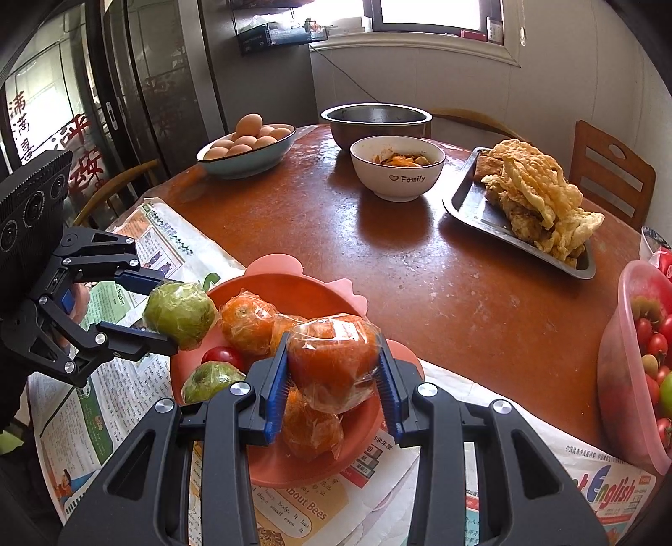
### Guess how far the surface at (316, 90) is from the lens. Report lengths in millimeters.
1011 mm.

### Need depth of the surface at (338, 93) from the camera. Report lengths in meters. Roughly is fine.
0.98 m.

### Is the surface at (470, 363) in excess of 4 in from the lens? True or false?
True.

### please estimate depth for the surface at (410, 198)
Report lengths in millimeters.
286 mm.

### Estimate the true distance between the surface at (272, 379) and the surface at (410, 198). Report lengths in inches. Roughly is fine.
10 in.

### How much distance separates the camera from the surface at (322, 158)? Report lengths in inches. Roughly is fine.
16 in.

